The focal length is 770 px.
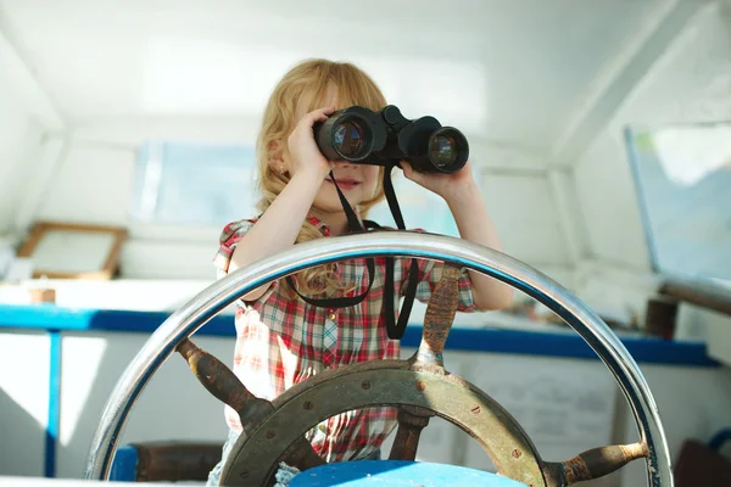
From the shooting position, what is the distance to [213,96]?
349 centimetres

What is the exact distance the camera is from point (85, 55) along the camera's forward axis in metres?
2.90

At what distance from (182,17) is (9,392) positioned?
129 centimetres

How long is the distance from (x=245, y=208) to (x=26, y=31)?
1.70 metres

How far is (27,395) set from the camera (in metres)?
2.03

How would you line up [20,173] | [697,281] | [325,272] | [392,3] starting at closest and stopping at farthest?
[325,272], [392,3], [697,281], [20,173]

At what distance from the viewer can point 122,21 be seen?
2.57 metres

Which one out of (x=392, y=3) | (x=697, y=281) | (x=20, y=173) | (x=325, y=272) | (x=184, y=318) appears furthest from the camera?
(x=20, y=173)

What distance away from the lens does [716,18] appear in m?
2.23

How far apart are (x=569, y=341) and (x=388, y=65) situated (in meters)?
1.33

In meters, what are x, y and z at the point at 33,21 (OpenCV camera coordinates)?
(-1.13, -0.76, 2.60)

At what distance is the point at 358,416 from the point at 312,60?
0.63m

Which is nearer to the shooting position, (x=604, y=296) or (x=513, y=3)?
(x=513, y=3)

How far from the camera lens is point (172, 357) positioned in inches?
79.8

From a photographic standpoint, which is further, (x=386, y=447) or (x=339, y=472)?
(x=386, y=447)

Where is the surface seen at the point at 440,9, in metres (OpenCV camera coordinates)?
(0.23, -0.72, 2.34)

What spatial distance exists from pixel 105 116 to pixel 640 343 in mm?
2749

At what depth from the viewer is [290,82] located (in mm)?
1312

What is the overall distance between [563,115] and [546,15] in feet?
3.56

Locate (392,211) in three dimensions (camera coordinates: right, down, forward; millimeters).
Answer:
(36, -43, 1014)

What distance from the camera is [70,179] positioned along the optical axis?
3922mm

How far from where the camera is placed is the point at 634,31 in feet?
8.05

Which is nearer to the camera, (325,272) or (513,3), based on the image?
(325,272)
